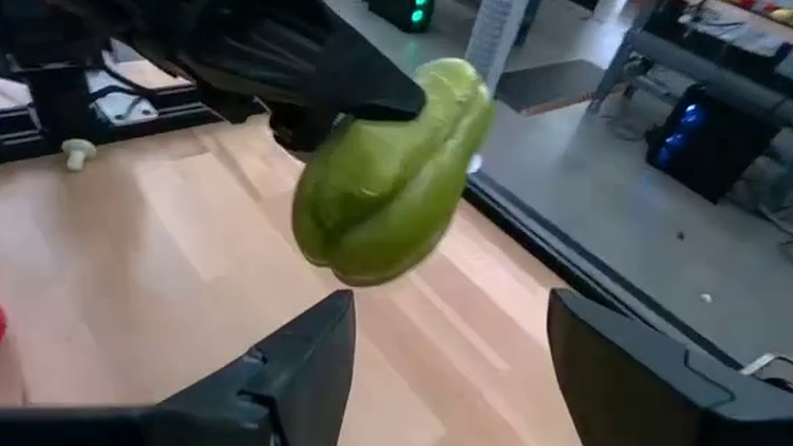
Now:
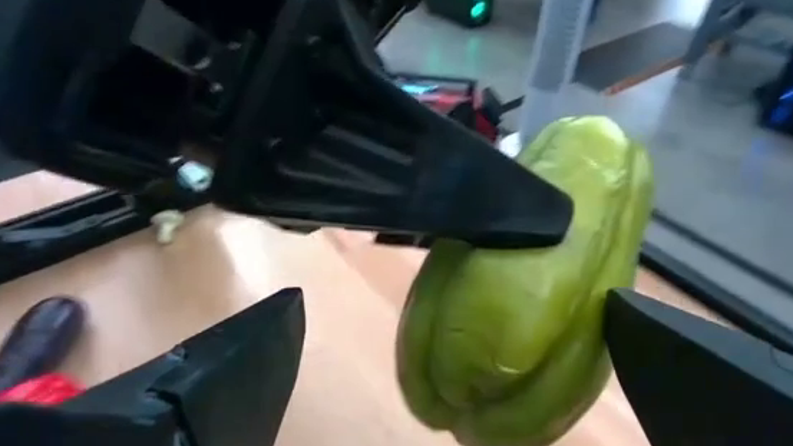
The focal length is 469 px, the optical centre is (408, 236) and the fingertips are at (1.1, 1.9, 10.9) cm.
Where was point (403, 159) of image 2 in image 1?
[316, 48]
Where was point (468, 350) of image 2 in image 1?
[343, 181]
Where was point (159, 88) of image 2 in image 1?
out of view
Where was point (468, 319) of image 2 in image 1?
[346, 161]
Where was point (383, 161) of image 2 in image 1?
[302, 47]
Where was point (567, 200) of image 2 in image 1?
[420, 90]
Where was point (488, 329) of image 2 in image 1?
[358, 166]
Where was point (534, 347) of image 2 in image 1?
[387, 179]
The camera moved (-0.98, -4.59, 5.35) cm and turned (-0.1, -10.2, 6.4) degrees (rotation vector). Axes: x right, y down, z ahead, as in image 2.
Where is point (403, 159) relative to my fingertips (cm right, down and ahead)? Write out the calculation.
In image 1: (316, 48)
Lens distortion: small
With the camera's turn undone = (316, 48) rotated by (0.1, 10.2, -6.4) degrees = (381, 58)
Shift in y = 58 - 159 = -101 px
Pixels from centre = 58 - 236 = -178 px
Depth = (focal length · move down - pixels from centre · move ahead) / shift = (469 · (-4.59) - (-178) · 5.35) / (-101) = (-2152.71 - (-952.3)) / (-101) = -1200.41 / (-101) = 11.9 cm
Right of the camera = (x - centre x) · depth / focal length = (403 - 408) · 11.9 / 469 = -0.1 cm
Down from the camera = (y - centre y) · depth / focal length = (159 - 236) · 11.9 / 469 = -2.0 cm
From the fingertips = (right, down, depth) - fingertips = (-0.1, -2.0, 11.9) - (1.1, 1.9, 10.9) = (-1.2, -3.9, 1.0) cm
If I closed now, would that point be between the fingertips? no
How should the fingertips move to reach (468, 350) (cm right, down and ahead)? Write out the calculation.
In image 1: (343, 181)
Lens distortion: small
With the camera's turn undone = (343, 181) rotated by (0.1, 10.2, -6.4) degrees = (421, 184)
Shift in y = 184 - 350 = -166 px
Pixels from centre = 184 - 236 = -52 px
Depth = (focal length · move down - pixels from centre · move ahead) / shift = (469 · (-4.59) - (-52) · 5.35) / (-166) = (-2152.71 - (-278.2)) / (-166) = -1874.51 / (-166) = 11.3 cm
Right of the camera = (x - centre x) · depth / focal length = (468 - 408) · 11.3 / 469 = 1.4 cm
Down from the camera = (y - centre y) · depth / focal length = (350 - 236) · 11.3 / 469 = 2.7 cm
From the fingertips = (right, down, depth) - fingertips = (1.4, 2.7, 11.3) - (1.1, 1.9, 10.9) = (0.3, 0.8, 0.4) cm
If I closed now, would that point be between the fingertips? yes
